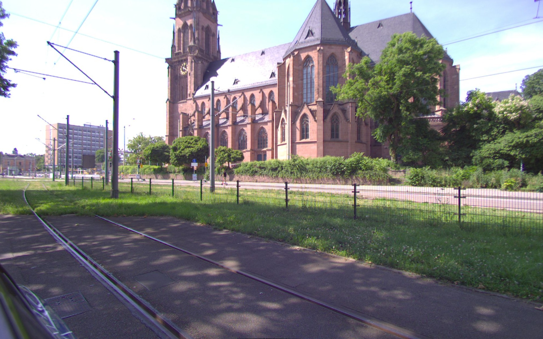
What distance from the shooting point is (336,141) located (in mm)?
41714

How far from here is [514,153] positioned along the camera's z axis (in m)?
25.1

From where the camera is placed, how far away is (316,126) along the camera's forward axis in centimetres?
4173

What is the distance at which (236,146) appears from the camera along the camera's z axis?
62.2m

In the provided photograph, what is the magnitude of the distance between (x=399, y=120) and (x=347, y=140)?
31.2 ft

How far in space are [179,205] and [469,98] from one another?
1223 inches

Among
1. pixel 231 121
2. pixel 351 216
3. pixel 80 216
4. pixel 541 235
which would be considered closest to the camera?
pixel 541 235

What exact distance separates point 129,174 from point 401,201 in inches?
2633

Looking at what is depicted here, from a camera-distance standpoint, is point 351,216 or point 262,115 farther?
point 262,115

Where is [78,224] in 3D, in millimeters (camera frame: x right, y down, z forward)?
(-5473, 1570, 8164)

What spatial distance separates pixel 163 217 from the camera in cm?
916

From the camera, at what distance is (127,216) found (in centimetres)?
944

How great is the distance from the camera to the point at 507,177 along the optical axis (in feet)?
74.5

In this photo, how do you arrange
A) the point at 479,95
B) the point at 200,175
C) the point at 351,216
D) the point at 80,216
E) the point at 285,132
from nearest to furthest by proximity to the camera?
the point at 351,216
the point at 80,216
the point at 479,95
the point at 285,132
the point at 200,175

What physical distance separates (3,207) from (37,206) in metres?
1.10

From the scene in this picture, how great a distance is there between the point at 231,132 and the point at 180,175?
14.6 meters

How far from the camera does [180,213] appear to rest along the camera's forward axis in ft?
29.3

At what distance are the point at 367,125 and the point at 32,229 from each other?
145 feet

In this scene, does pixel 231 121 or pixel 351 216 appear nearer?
pixel 351 216

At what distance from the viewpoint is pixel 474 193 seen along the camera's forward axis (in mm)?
21231

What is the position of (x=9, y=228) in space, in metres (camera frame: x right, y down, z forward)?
(-6.97, 1.58, 7.63)

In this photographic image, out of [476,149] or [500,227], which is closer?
[500,227]

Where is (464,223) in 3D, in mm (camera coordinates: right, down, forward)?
(5002, 1364, 7157)
